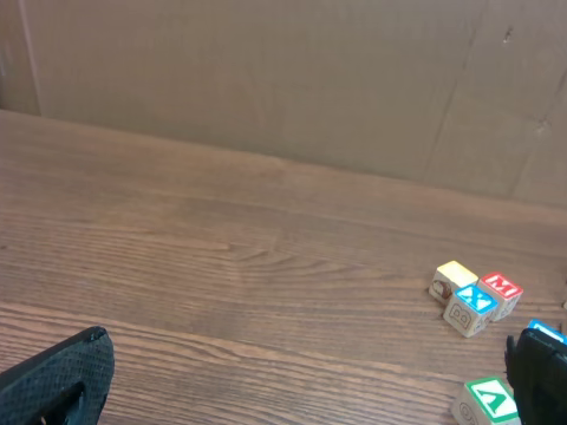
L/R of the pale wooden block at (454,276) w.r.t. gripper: Right.
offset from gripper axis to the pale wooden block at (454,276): 13.9 cm to the right and 14.1 cm down.
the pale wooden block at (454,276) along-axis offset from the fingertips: 22.9 cm.
